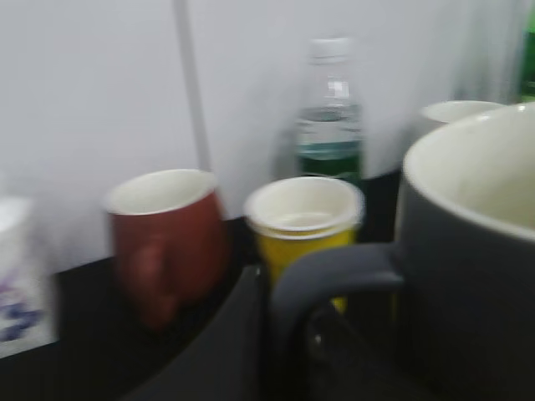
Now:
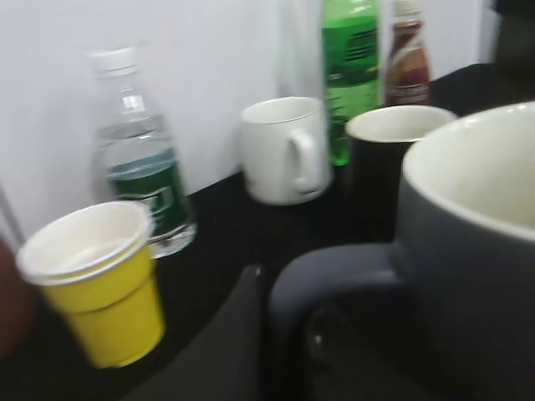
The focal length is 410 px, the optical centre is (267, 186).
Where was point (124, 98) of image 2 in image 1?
[329, 84]
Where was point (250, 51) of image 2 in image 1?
[434, 49]
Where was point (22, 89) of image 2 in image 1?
[236, 68]
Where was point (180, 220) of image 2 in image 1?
hidden
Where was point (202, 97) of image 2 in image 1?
[380, 90]
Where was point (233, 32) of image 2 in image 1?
[422, 29]
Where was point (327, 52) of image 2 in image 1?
[528, 55]
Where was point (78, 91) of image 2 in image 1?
[278, 74]
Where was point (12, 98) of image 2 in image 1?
[227, 75]
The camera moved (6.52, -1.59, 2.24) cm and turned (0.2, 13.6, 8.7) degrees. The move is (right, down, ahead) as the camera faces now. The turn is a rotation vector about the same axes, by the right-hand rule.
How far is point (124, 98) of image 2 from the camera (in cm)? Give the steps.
Same point in image 1: (329, 84)
Lens distortion: small
Corrected for the turn = (329, 84) rotated by (-0.2, -13.6, -8.7) degrees = (215, 85)
Disparity in x = 215 - 124 = 91 px
Pixels from centre = 215 - 267 = -52 px
Depth = (focal length · move right - pixels from centre · move ahead) / disparity = (410 · 6.52 - (-52) · 2.24) / 91 = (2673.2 - (-116.48)) / 91 = 2789.68 / 91 = 30.7 cm
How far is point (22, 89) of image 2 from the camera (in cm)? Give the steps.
Same point in image 1: (236, 68)
Lens distortion: small
Corrected for the turn = (236, 68) rotated by (-0.2, -13.6, -8.7) degrees = (116, 77)
Disparity in x = 116 - 22 = 94 px
Pixels from centre = 116 - 267 = -151 px
Depth = (focal length · move right - pixels from centre · move ahead) / disparity = (410 · 6.52 - (-151) · 2.24) / 94 = (2673.2 - (-338.24)) / 94 = 3011.44 / 94 = 32.0 cm
